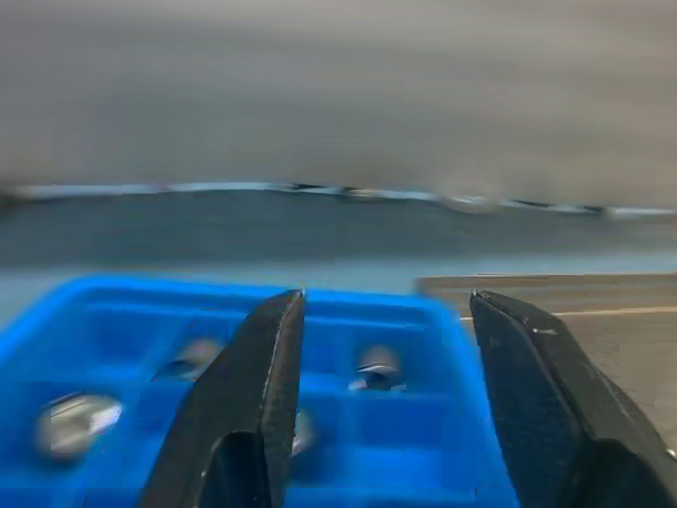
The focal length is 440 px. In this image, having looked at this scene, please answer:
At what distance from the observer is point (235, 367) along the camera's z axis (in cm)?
7.1

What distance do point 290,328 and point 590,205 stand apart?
30.46 inches

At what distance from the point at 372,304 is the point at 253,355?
193 mm

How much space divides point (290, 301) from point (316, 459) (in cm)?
12.1

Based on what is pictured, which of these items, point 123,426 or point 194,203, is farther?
point 194,203

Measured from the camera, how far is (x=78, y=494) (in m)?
0.152

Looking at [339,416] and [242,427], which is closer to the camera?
[242,427]

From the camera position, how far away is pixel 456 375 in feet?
0.734

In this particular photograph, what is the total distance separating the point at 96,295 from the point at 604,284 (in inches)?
15.68

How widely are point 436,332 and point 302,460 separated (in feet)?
0.366

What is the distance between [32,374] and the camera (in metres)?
0.192

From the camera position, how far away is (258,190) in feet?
2.138

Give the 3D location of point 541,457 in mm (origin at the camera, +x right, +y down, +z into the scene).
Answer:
(33, 33, 70)

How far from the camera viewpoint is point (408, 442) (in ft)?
0.662

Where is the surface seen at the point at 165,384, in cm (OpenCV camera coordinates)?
(-8.3, 6.3, 20.8)

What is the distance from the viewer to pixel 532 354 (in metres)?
0.074

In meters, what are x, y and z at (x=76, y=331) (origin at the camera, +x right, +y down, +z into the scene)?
(-0.142, 0.042, 0.233)

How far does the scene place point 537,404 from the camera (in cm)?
7.1

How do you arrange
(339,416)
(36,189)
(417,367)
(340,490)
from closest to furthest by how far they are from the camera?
(340,490)
(339,416)
(417,367)
(36,189)

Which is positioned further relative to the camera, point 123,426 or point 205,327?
point 205,327

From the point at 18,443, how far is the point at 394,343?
184 millimetres

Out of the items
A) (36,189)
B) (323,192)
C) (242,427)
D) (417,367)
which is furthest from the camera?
(323,192)

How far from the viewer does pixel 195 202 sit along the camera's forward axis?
1.900ft
